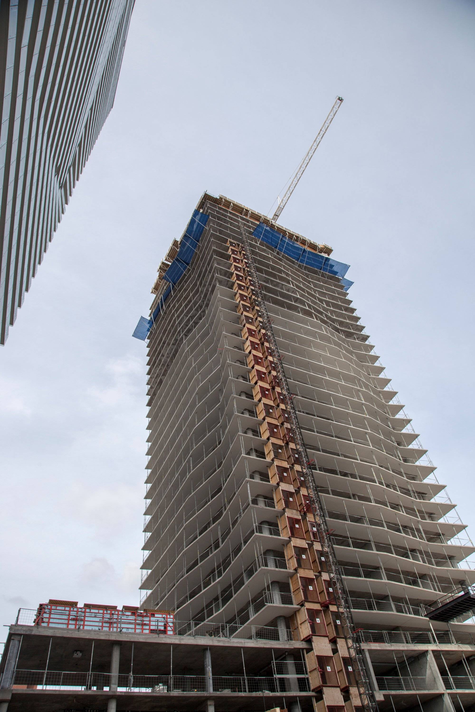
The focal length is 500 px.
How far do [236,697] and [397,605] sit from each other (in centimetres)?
1890

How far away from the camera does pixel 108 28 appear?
52.0 m

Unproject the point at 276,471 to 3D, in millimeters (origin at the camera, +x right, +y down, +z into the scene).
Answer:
(3141, 9345, 40125)

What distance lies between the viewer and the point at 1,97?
24422 millimetres

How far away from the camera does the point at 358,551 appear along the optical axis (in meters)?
39.0

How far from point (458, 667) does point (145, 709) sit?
86.1ft

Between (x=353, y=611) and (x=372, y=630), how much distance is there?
4.77m

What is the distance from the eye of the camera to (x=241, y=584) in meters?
39.3

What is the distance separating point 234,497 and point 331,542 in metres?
8.23

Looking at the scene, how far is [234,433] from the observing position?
44.3m

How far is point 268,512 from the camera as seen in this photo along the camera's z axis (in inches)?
1486

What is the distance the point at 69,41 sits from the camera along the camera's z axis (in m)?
34.5

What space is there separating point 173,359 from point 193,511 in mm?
24415

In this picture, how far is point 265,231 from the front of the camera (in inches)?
2901

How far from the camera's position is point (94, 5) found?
123ft

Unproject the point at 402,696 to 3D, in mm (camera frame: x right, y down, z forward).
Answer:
(11112, 22935, 33375)

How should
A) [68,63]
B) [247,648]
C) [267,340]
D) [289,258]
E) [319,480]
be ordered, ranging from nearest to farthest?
1. [247,648]
2. [68,63]
3. [319,480]
4. [267,340]
5. [289,258]

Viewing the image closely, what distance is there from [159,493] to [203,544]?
17.3m

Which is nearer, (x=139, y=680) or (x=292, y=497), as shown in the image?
(x=139, y=680)

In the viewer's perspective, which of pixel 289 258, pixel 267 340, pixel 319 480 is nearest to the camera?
pixel 319 480

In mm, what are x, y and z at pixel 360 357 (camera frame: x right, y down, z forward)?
(16832, 179, 67812)

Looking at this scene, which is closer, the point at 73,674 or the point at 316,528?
the point at 73,674

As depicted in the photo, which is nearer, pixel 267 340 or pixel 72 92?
pixel 72 92
